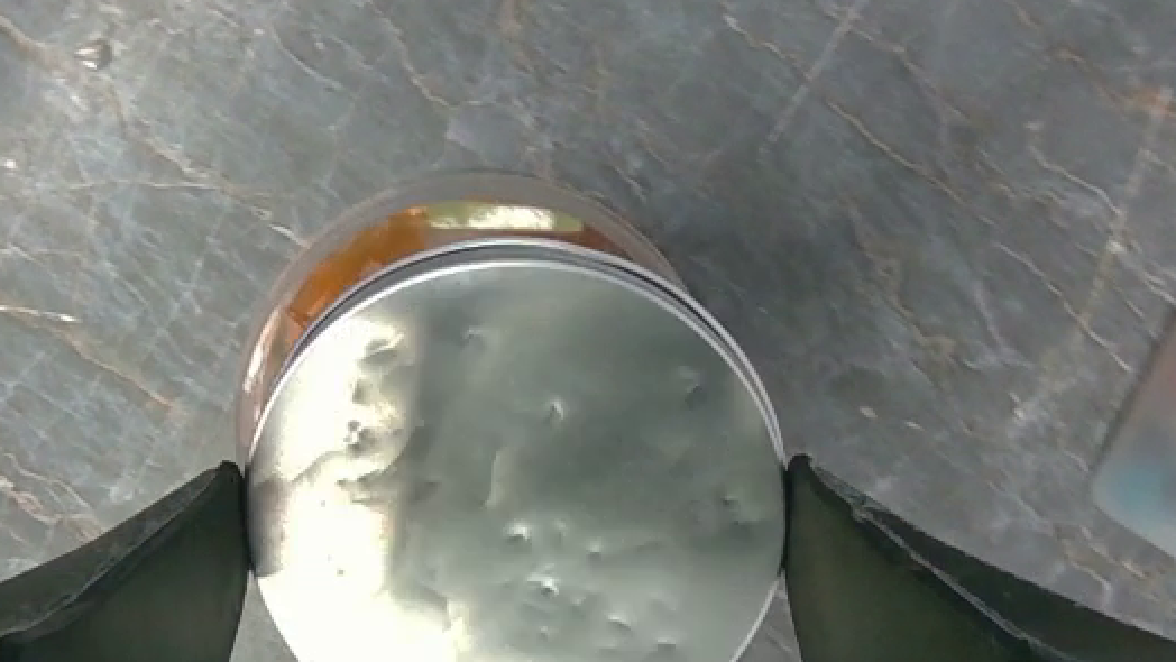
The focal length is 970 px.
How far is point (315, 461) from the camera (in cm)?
14.0
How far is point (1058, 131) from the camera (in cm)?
21.7
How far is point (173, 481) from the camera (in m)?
0.22
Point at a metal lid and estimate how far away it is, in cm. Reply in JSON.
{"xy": [515, 463], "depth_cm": 14.0}
